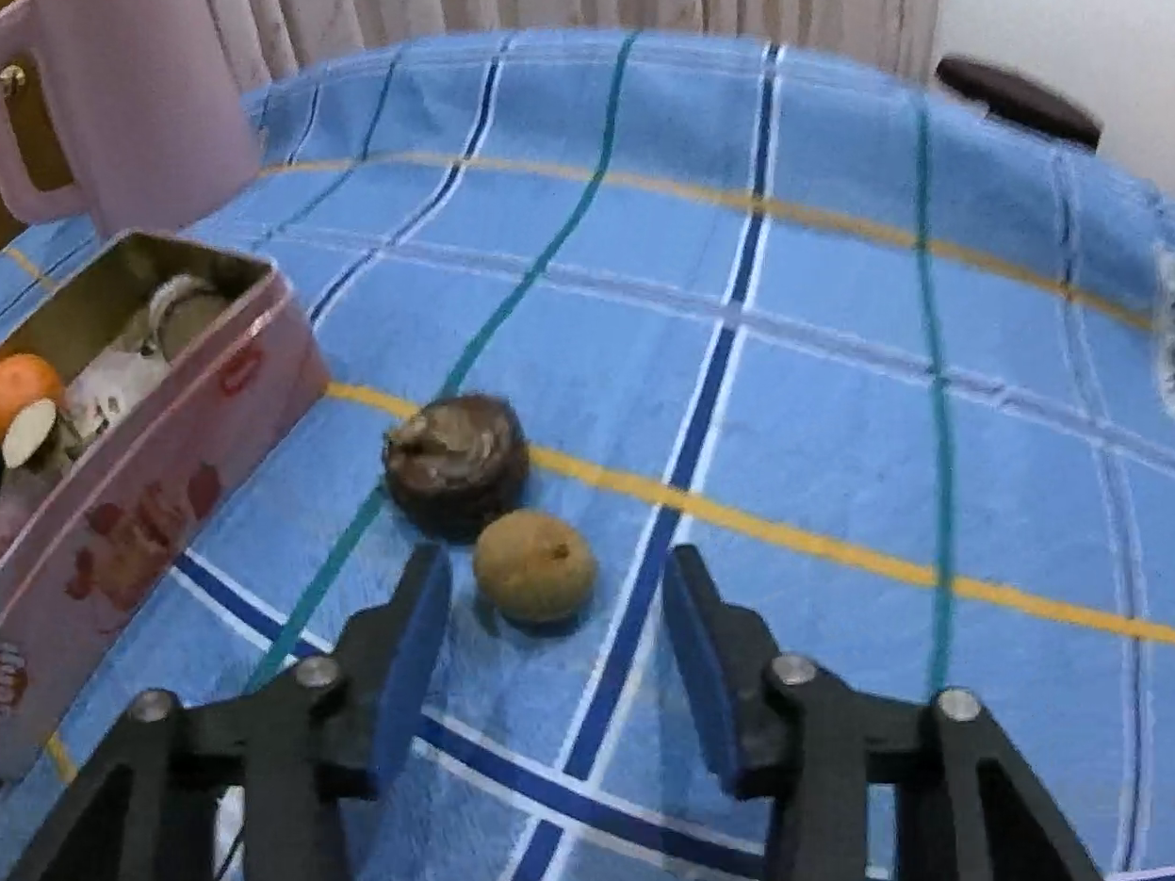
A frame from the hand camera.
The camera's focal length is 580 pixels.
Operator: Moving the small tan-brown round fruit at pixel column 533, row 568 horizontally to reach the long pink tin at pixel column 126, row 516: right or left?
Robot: left
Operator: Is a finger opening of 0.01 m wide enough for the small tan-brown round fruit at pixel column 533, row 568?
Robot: no
